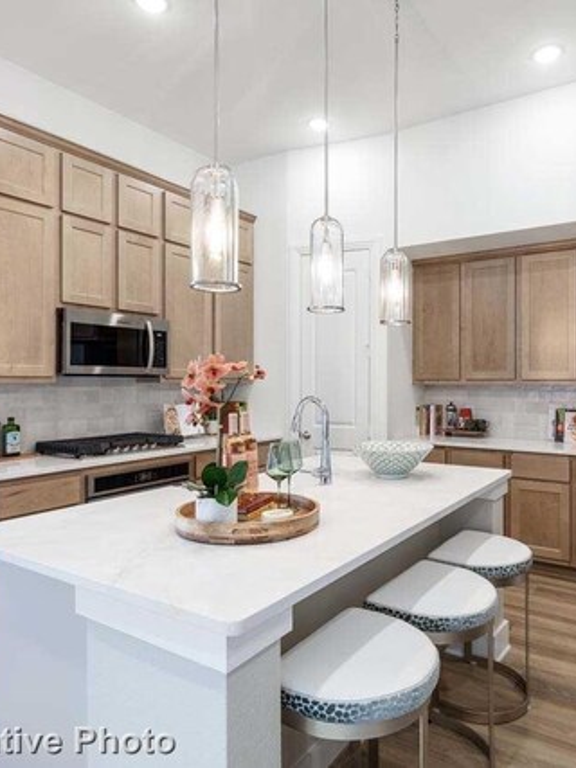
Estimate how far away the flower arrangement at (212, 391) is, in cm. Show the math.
Opposite edges: (193, 420), (262, 367)
Actual size ≈ 25.1 cm
Size in the image = √((262 - 193)² + (420 - 367)²) = 87 px
Focal length ≈ 560 px
Distance from the camera = focal length × actual size / size in the image = 560 × 25.1 / 87 = 161.6 cm
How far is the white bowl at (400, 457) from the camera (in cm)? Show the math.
Opposite edges: (358, 448), (431, 450)
Actual size ≈ 31.5 cm
Size in the image = √((431 - 358)² + (450 - 448)²) = 73 px
Distance from the camera = focal length × actual size / size in the image = 560 × 31.5 / 73 = 241.6 cm
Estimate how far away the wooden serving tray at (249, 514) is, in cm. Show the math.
Opposite edges: (175, 518), (320, 518)
Actual size ≈ 39.3 cm
Size in the image = 320 - 175 = 145 px
Distance from the camera = focal length × actual size / size in the image = 560 × 39.3 / 145 = 151.8 cm
